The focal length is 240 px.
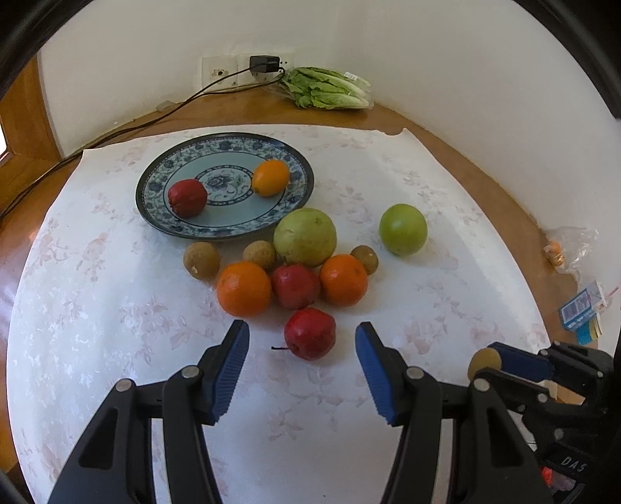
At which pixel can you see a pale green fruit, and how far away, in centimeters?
[305, 237], 15.2 centimeters

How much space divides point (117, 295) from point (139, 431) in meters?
0.13

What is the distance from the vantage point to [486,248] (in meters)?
0.24

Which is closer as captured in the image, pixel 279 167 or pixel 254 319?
pixel 254 319

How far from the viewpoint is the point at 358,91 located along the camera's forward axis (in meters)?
0.39

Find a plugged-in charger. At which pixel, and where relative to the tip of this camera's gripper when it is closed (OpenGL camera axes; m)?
(264, 64), offset (-0.074, 0.460, -0.235)

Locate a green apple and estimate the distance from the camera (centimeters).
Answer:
(403,230), 18.2 centimeters

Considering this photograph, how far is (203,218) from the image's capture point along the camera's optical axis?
0.620ft

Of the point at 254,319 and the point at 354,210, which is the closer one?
the point at 254,319

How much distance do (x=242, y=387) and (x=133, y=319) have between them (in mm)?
90

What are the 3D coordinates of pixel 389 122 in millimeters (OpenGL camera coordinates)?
(204, 325, -442)

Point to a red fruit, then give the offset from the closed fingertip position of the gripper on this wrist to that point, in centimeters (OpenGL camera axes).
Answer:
[187,197], offset (-8.8, 8.9, -3.8)

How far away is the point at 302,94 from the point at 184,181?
36.9 cm

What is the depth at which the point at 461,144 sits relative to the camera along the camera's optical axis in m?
0.44

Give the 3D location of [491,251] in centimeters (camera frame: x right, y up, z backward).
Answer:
(24.9, 2.0, -23.7)

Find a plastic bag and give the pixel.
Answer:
[571,248]

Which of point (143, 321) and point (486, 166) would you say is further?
point (486, 166)

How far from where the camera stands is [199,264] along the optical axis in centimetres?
14.9

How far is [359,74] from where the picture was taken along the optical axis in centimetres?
51.1

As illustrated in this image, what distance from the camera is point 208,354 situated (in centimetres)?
8.6

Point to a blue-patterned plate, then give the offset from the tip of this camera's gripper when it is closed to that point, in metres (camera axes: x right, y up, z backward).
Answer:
[233,219], offset (-0.056, 0.074, -0.063)

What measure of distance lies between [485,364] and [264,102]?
20.15 inches

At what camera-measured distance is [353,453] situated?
11.2 cm
